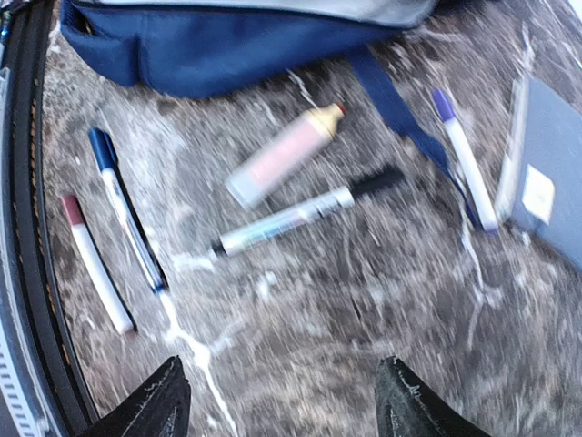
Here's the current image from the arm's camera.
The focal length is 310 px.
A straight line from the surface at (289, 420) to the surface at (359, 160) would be 7.9 in long.
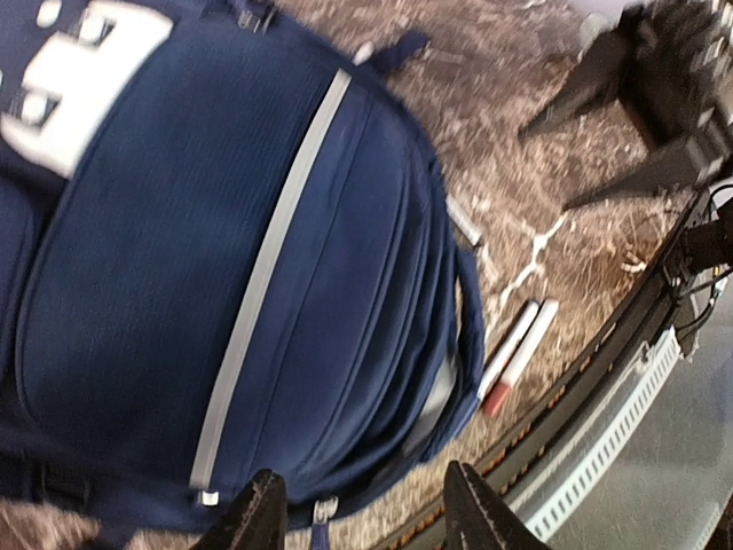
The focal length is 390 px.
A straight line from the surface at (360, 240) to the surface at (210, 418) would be 4.3 in long.
